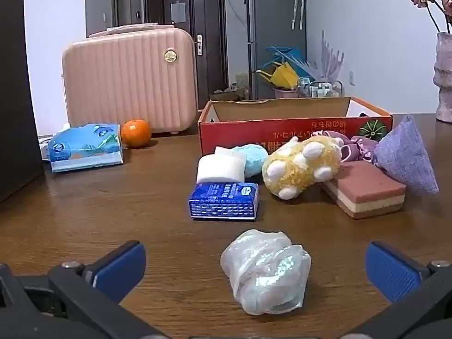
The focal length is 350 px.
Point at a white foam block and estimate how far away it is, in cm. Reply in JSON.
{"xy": [220, 167], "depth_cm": 42.3}
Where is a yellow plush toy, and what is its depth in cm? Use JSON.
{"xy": [301, 165], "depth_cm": 40.7}
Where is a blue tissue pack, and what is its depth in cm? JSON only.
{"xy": [224, 201], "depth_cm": 38.0}
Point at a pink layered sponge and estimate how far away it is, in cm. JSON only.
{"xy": [365, 192], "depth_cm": 37.4}
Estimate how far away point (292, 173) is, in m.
0.410
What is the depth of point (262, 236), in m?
0.257
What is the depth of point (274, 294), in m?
0.231
